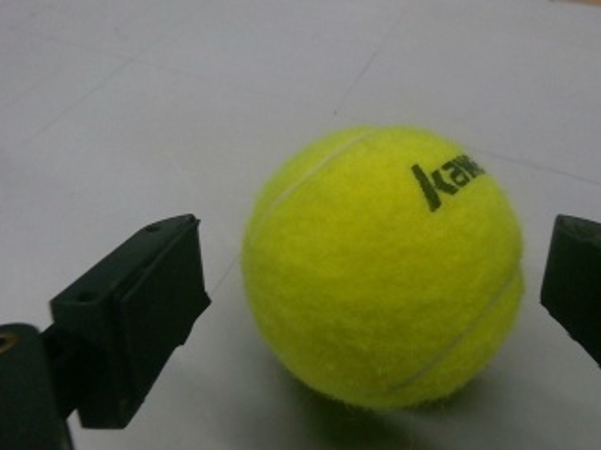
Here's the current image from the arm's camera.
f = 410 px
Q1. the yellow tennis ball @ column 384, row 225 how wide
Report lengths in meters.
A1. 0.056 m.

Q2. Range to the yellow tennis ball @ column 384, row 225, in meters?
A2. 0.072 m.

